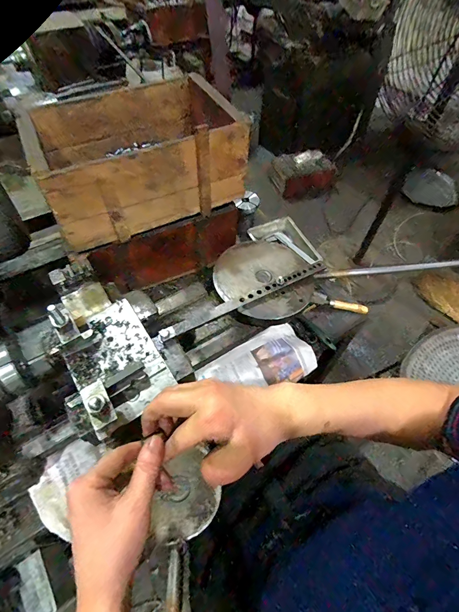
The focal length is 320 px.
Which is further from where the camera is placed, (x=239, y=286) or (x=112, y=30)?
(x=112, y=30)

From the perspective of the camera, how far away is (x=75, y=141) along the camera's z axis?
642 mm

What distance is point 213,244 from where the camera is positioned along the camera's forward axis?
752 mm

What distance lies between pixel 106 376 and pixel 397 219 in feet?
6.549

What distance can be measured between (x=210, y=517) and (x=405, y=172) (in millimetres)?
2057

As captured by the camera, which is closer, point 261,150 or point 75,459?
point 75,459

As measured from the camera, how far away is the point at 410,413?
12.46 inches

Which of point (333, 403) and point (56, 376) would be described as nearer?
point (333, 403)

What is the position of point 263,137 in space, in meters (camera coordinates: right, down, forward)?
(0.236, -1.153, 2.206)

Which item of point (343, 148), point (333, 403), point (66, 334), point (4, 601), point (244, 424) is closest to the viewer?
point (244, 424)

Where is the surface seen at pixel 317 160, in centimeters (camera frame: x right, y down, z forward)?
(56.4, -93.0, 205.6)

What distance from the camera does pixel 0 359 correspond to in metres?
0.383

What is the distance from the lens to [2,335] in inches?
23.95

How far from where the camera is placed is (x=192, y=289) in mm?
610

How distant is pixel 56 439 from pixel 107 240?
335mm

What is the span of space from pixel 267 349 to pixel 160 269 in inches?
11.83

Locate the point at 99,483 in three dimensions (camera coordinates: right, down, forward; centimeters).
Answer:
(-10.4, 14.2, 25.7)

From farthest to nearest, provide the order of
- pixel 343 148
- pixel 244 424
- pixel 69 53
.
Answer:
pixel 343 148, pixel 69 53, pixel 244 424

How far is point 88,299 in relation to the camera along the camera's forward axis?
54.5 cm

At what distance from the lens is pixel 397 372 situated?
2.482 feet

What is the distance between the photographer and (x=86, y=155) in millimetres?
654

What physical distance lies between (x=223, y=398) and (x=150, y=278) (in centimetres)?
50.1

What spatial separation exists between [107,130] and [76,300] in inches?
14.46
